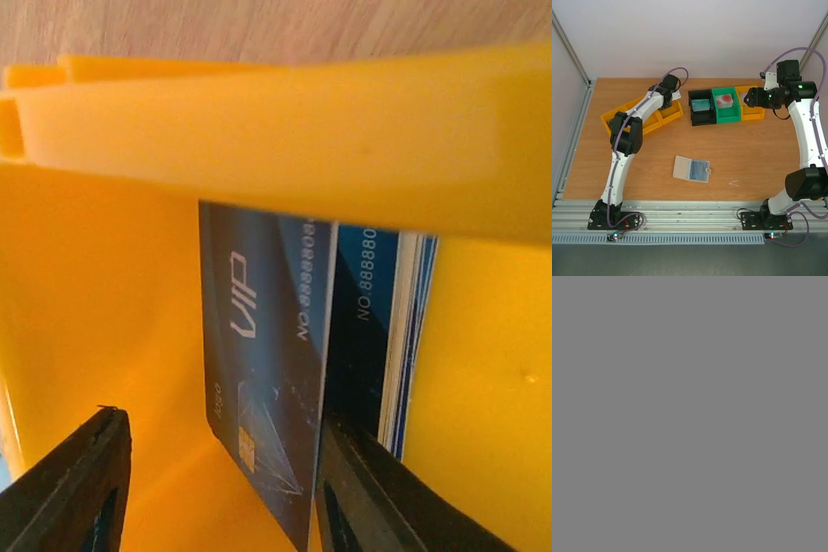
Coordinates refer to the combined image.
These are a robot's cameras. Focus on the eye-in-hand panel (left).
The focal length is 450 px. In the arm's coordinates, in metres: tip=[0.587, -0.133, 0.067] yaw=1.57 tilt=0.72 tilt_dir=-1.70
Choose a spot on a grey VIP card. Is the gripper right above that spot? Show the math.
Grey VIP card: pixel (256, 381)
Spot straight below the gripper: (256, 405)
Offset right in the image ≈ -0.001 m
Offset up in the image ≈ 0.007 m
Image right, in the arm's axes = (cos(yaw), sin(yaw)) = (cos(1.57), sin(1.57)) = (0.001, 1.000)
Image up, in the arm's axes = (-sin(yaw), cos(yaw)) = (-1.000, 0.001)
Move = offset right * image right + offset up * image up = -0.001 * (0.001, 1.000) + 0.007 * (-1.000, 0.001) = (-0.007, -0.001) m
Target = tip + move = (0.587, -0.133) + (-0.007, -0.001) = (0.580, -0.134) m
Length of the move = sqrt((-0.007)^2 + (-0.001)^2) = 0.007 m
Lined up (within 0.02 m)? 0.007 < 0.02, so yes
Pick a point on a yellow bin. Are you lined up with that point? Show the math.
Yellow bin: pixel (85, 299)
Spot straight below the gripper: (256, 405)
Offset right in the image ≈ -0.026 m
Offset up in the image ≈ 0.028 m
Image right, in the arm's axes = (cos(yaw), sin(yaw)) = (cos(1.57), sin(1.57)) = (0.001, 1.000)
Image up, in the arm's axes = (-sin(yaw), cos(yaw)) = (-1.000, 0.001)
Move = offset right * image right + offset up * image up = -0.026 * (0.001, 1.000) + 0.028 * (-1.000, 0.001) = (-0.028, -0.026) m
Target = tip + move = (0.587, -0.133) + (-0.028, -0.026) = (0.559, -0.159) m
Length of the move = sqrt((-0.028)^2 + (-0.026)^2) = 0.038 m
Lined up (within 0.02 m)? 0.038 >= 0.02, so no
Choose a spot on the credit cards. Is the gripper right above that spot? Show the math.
Credit cards: pixel (268, 346)
Spot straight below the gripper: (256, 405)
Offset right in the image ≈ 0.003 m
Offset up in the image ≈ 0.018 m
Image right, in the arm's axes = (cos(yaw), sin(yaw)) = (cos(1.57), sin(1.57)) = (0.001, 1.000)
Image up, in the arm's axes = (-sin(yaw), cos(yaw)) = (-1.000, 0.001)
Move = offset right * image right + offset up * image up = 0.003 * (0.001, 1.000) + 0.018 * (-1.000, 0.001) = (-0.018, 0.003) m
Target = tip + move = (0.587, -0.133) + (-0.018, 0.003) = (0.569, -0.130) m
Length of the move = sqrt((-0.018)^2 + 0.003^2) = 0.018 m
Lined up (within 0.02 m)? 0.018 < 0.02, so yes
